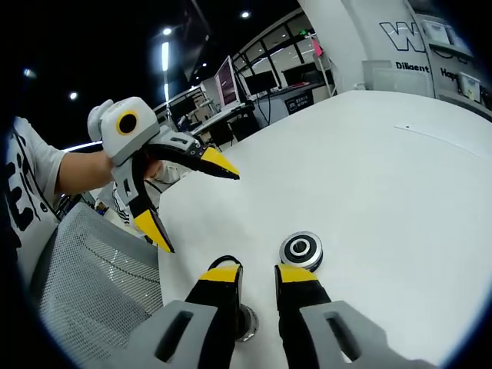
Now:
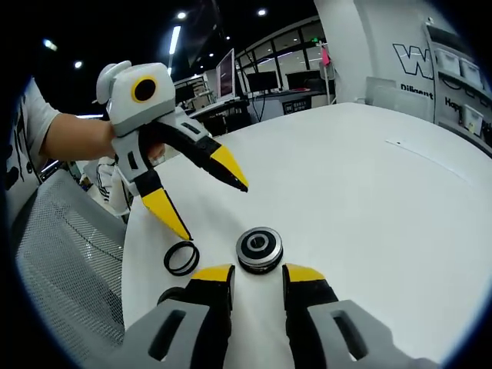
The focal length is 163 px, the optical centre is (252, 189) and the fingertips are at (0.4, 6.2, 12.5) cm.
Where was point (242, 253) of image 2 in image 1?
[286, 258]
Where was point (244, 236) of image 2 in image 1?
[286, 242]
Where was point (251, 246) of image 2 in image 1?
[294, 251]
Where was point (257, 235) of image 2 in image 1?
[298, 240]
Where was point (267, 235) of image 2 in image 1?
[307, 239]
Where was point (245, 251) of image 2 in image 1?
[289, 256]
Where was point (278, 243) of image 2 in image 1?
[319, 245]
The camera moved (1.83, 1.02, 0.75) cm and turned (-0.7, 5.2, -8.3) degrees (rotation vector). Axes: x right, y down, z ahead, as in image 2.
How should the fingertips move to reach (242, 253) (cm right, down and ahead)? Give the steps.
In image 1: (286, 258)
Lens distortion: too large to triangulate
Depth ≈ 13.5 cm
Right of the camera ≈ -0.9 cm
Down from the camera ≈ 5.6 cm
From the fingertips = (right, down, depth) − fingertips = (-0.9, 5.6, 13.5) − (0.4, 6.2, 12.5) = (-1.3, -0.6, 1.0) cm
Is that point where the fingertips would close? maybe
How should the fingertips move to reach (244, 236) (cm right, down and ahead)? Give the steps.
In image 1: (286, 242)
Lens distortion: small
With the camera's turn undone = (286, 242) rotated by (0.7, -5.2, 8.3) degrees = (263, 242)
Disparity in x = 263 − 244 = 19 px
Pixels from centre = 263 − 252 = 11 px
Depth = (focal length × move right − pixels from centre × move ahead) / disparity = (163 × 1.83 − 11 × 0.75) / 19 = (298.29 − 8.25) / 19 = 290.04 / 19 = 15.3 cm
Right of the camera ≈ -0.9 cm
Down from the camera ≈ 4.5 cm
From the fingertips = (right, down, depth) − fingertips = (-0.9, 4.5, 15.3) − (0.4, 6.2, 12.5) = (-1.3, -1.7, 2.8) cm
Is that point where the fingertips would close? no
